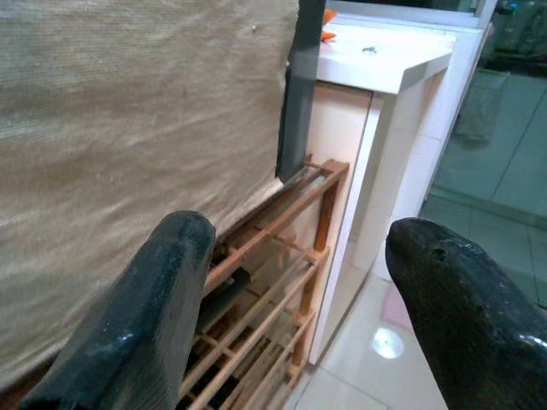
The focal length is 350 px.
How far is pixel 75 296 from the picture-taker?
214mm

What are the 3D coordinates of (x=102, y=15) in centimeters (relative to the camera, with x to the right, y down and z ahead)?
(-8.8, -9.4, 17.5)

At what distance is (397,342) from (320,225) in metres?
0.590

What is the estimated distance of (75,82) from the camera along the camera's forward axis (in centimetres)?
17.4

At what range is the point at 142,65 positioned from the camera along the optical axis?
204mm

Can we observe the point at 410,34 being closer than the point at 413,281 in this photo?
No

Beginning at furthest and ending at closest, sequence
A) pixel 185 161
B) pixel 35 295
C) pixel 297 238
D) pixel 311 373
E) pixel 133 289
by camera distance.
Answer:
pixel 311 373
pixel 297 238
pixel 185 161
pixel 35 295
pixel 133 289

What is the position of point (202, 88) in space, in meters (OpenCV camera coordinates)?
(-0.052, -0.082, 0.253)

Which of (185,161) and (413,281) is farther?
(185,161)

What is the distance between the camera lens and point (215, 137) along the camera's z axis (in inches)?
11.22

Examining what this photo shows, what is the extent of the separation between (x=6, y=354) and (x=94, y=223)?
3.32 inches

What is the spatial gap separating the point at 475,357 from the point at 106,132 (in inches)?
7.91

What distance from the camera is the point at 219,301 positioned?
0.504 m

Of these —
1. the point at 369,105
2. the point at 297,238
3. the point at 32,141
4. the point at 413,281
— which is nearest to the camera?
the point at 413,281

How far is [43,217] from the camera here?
182 millimetres

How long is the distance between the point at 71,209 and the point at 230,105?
0.149 meters

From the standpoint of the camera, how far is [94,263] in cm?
21.8

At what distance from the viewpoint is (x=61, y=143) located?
17.7cm

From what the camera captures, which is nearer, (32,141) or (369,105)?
(32,141)

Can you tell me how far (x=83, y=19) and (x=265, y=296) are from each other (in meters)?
0.480

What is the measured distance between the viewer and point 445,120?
0.984m

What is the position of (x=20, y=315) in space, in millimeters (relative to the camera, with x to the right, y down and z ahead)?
(-141, 65, 189)

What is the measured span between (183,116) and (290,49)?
156mm
